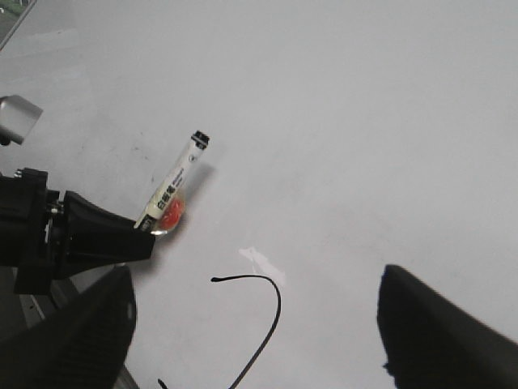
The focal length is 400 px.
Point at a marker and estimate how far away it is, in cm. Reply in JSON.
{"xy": [164, 194], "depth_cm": 32.5}
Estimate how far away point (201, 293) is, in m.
0.320
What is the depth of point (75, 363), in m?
0.076
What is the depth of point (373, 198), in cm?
28.0
